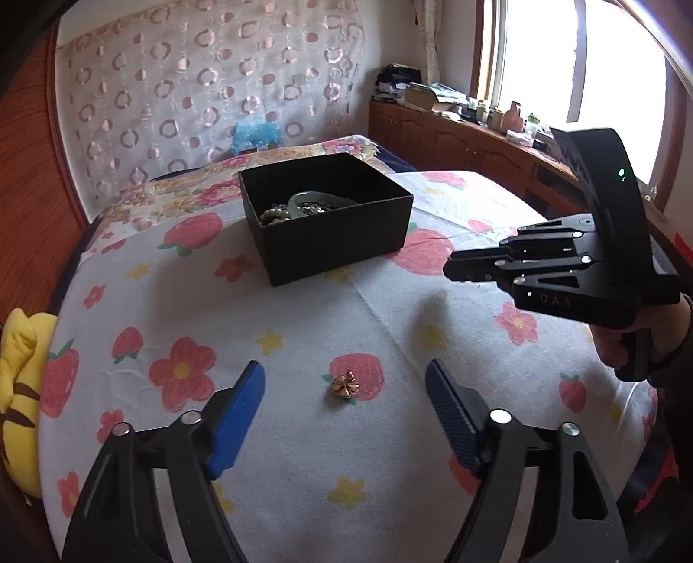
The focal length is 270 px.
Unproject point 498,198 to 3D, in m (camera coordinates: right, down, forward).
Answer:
(0.242, -0.152, 0.354)

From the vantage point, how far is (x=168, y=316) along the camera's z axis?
0.592ft

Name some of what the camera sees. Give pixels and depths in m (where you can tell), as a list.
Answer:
- black jewelry box (330, 225): 0.188 m
- small rose-gold flower earring (344, 384): 0.149 m
- cloth-covered table (302, 325): 0.183 m
- yellow plush toy (17, 389)

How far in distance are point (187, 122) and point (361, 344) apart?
6.679ft

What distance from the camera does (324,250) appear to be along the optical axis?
7.97 inches

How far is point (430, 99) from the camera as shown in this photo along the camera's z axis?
1314 millimetres

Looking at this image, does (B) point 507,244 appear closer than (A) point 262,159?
Yes

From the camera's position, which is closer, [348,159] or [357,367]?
[357,367]

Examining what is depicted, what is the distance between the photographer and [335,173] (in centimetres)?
28.3

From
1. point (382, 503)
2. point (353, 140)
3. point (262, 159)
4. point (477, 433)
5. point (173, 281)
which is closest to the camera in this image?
point (477, 433)

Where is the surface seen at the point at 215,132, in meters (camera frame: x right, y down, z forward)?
(-0.950, -1.180, 1.509)

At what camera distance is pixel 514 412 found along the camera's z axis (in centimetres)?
13.8

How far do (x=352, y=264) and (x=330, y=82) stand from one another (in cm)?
208.2

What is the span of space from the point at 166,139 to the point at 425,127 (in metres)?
1.803

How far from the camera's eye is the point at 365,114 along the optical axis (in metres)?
1.896

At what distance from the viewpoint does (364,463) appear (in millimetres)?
121

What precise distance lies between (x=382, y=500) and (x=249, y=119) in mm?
2159

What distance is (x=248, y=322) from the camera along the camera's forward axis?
18.1 centimetres
